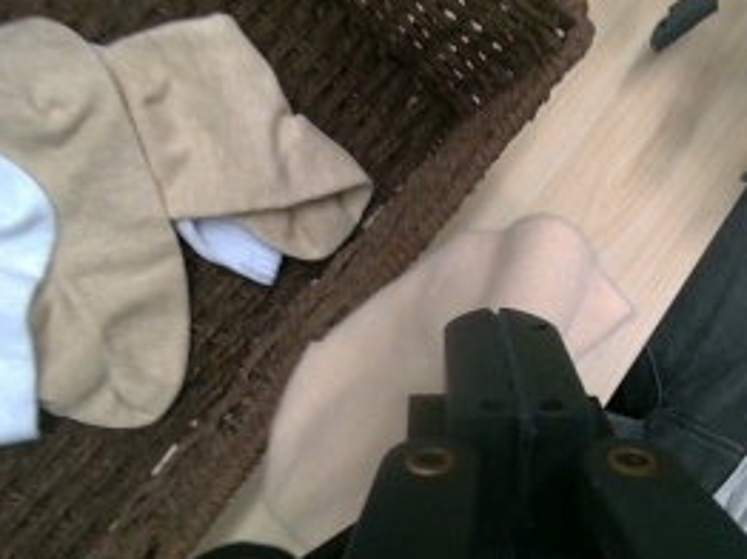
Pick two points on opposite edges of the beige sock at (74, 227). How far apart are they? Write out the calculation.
Actual span ~ 16.3 cm
Endpoints: (0, 29), (147, 422)
Span in the image = sqrt((147 - 0)**2 + (422 - 29)**2) = 420 px
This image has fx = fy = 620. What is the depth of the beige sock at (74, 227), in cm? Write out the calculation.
Distance = focal length * actual span / span in the image = 620 * 16.3 / 420 = 24.1 cm
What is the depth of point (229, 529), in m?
0.28
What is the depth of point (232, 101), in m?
0.26
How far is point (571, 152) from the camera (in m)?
0.36
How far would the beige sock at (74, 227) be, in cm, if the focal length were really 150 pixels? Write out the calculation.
Distance = focal length * actual span / span in the image = 150 * 16.3 / 420 = 5.8 cm
